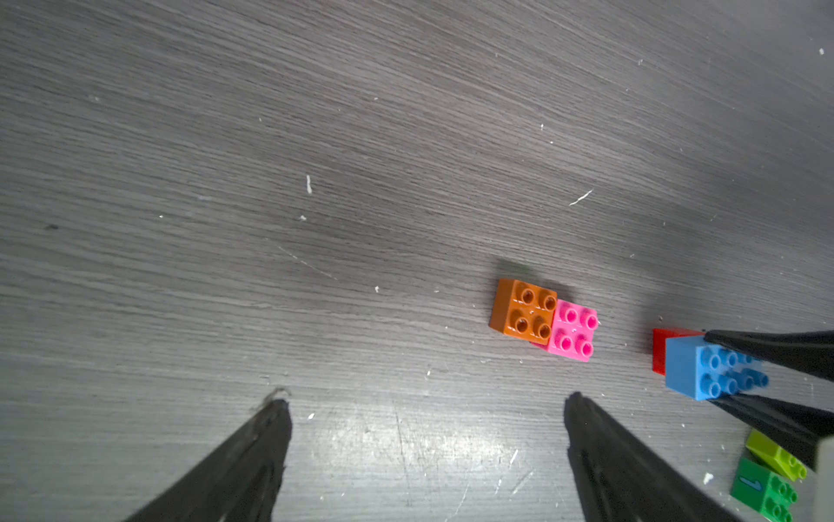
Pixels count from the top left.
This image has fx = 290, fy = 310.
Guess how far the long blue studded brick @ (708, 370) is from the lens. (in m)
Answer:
0.180
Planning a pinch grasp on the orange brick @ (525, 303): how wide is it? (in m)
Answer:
0.036
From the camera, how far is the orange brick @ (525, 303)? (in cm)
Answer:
17.0
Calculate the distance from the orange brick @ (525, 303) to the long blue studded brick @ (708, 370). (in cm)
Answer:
12.4
